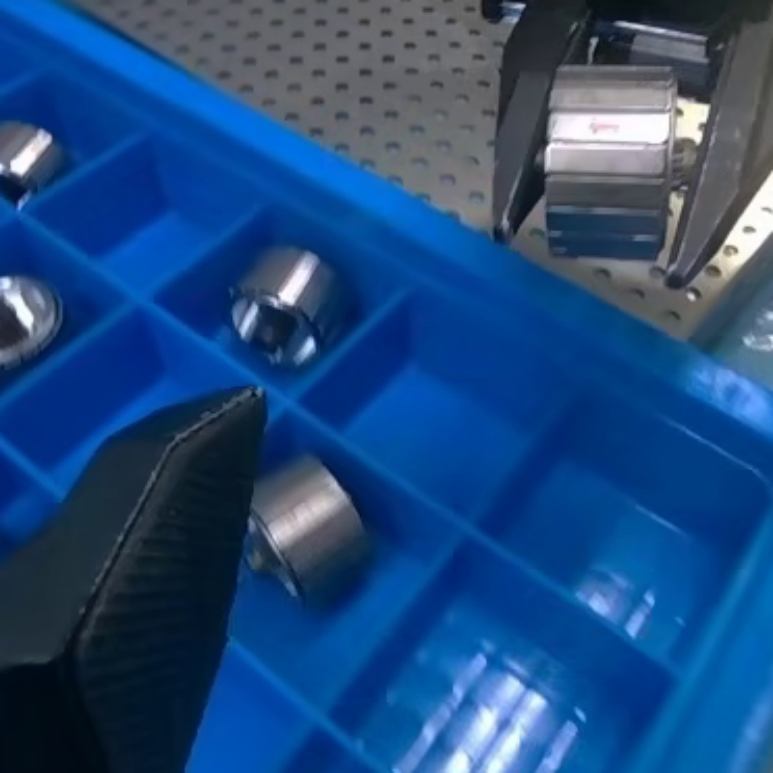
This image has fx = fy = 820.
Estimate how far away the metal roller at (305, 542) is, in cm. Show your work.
Physical size ≈ 3.3 cm
Edges: (271, 474), (331, 593)
Size in pixels = √((331 − 271)² + (593 − 474)²) = 133 px
Distance = focal length × physical size / size in pixels = 820 × 3.3 / 133 = 20.3 cm
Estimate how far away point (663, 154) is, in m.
0.145
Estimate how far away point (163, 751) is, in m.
0.070
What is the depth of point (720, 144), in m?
0.150
